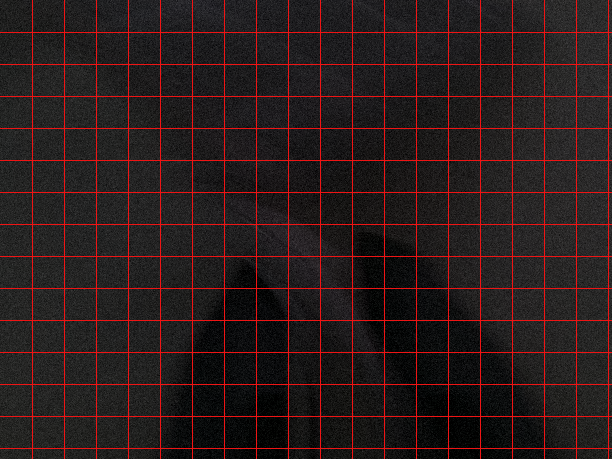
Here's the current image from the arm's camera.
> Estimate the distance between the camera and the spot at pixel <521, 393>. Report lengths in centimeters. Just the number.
7
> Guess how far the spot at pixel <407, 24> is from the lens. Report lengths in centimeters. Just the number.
13
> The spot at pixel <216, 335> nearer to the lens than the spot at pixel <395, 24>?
Yes.
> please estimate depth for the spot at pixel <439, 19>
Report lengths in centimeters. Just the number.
14
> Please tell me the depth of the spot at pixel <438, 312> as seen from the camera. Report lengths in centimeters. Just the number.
7
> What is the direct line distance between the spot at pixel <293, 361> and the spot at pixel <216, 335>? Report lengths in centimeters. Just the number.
1
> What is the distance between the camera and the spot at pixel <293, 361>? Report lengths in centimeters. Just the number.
6
